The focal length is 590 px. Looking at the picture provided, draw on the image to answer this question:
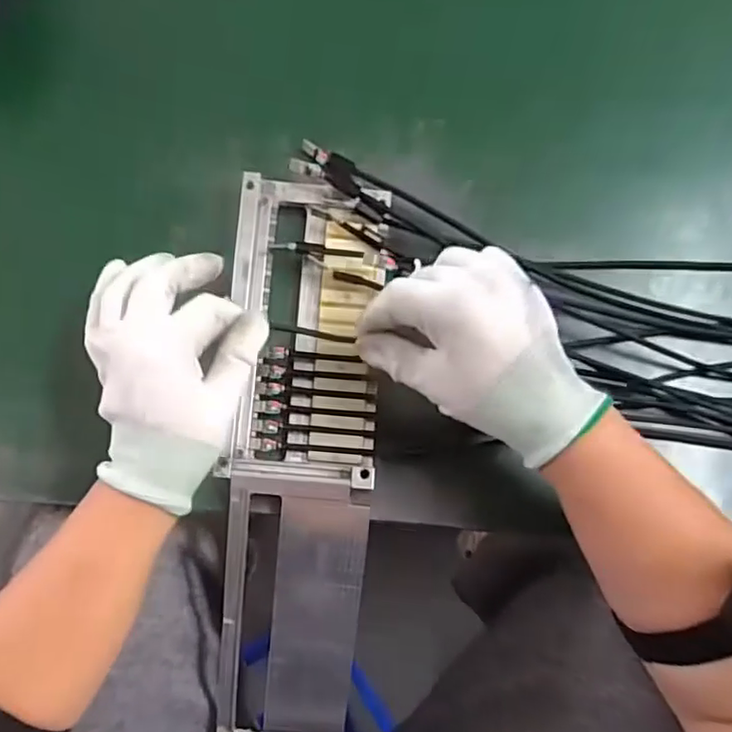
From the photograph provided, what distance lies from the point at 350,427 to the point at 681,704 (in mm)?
248

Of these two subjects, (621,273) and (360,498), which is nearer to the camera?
(360,498)

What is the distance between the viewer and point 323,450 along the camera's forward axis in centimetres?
37.2

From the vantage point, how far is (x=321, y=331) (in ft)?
1.288

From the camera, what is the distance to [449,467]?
378 millimetres

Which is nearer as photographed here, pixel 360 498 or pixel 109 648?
pixel 109 648

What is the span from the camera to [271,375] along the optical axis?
0.376 metres

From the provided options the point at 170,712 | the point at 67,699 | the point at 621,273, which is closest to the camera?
the point at 67,699

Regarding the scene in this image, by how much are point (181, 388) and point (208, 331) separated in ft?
0.115

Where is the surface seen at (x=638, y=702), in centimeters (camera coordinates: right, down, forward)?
(17.0, 21.2, 36.4)

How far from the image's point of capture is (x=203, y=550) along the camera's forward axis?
394 mm

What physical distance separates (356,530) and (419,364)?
11.1 cm

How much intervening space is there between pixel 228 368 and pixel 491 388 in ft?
0.468

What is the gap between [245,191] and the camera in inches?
16.05

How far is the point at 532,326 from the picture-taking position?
323mm

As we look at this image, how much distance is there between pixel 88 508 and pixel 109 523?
1.4 centimetres

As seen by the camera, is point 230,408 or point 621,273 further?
point 621,273

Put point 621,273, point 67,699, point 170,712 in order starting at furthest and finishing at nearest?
point 621,273
point 170,712
point 67,699

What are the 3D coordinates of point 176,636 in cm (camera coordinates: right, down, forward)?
(-12.7, 18.0, 36.2)

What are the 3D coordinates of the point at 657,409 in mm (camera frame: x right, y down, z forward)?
(194, 33, 424)

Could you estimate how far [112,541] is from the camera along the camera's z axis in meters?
0.311

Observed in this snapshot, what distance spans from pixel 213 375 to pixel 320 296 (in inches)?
4.01

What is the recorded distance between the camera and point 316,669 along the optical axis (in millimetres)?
369
